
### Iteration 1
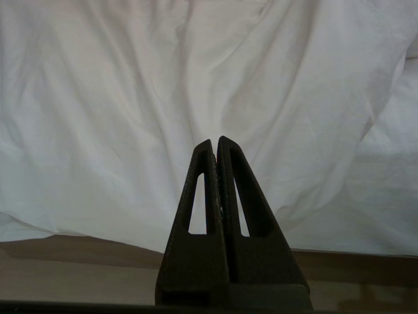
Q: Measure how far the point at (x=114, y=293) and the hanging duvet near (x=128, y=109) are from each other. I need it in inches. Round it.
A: 29
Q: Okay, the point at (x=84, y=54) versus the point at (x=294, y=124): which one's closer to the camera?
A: point at (x=294, y=124)
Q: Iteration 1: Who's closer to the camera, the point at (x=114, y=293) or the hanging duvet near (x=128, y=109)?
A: hanging duvet near (x=128, y=109)
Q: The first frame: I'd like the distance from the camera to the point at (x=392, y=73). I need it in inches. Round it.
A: 13

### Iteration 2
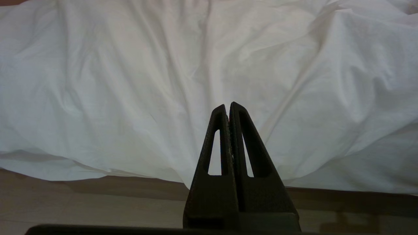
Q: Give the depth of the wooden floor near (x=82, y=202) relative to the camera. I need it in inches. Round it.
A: 37
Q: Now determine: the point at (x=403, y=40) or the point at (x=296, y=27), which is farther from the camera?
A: point at (x=296, y=27)

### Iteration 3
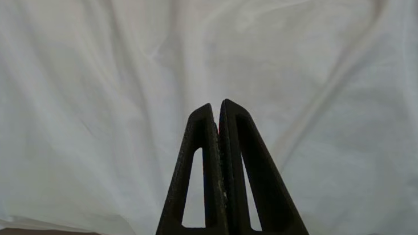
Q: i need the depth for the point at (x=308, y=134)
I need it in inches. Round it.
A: 13
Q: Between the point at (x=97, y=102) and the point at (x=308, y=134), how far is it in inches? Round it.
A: 7
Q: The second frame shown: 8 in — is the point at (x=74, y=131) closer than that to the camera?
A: No
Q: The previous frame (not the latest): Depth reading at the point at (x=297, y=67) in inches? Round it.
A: 12
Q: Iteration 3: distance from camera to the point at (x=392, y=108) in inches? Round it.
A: 13
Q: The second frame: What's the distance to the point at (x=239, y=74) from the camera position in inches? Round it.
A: 14
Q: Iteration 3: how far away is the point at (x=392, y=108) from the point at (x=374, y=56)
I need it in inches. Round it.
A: 2
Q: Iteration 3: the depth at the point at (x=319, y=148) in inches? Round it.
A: 13
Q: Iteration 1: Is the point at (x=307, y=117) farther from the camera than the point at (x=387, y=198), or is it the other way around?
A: point at (x=387, y=198)
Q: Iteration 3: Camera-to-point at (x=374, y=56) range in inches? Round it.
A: 13
